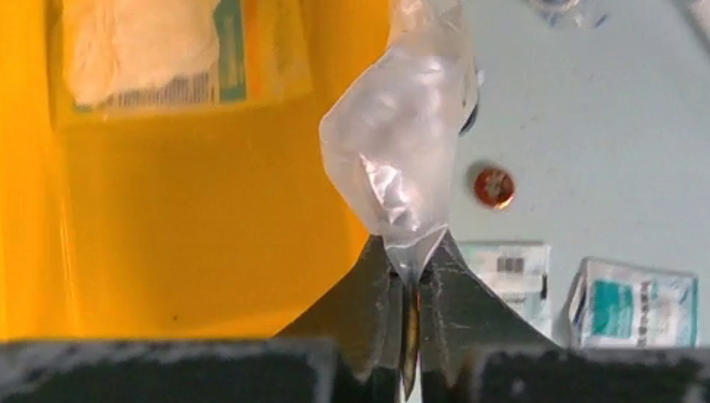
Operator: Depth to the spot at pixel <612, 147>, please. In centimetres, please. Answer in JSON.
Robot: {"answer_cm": 42.7}
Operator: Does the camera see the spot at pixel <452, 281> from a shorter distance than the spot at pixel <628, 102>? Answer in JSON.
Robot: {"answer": true}
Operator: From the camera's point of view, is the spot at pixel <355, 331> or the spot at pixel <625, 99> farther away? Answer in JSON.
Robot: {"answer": "spot at pixel <625, 99>"}
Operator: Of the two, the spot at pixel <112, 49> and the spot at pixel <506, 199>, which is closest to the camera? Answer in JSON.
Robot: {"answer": "spot at pixel <112, 49>"}
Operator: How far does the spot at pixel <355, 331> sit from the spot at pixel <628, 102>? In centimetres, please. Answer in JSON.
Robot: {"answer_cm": 40.9}
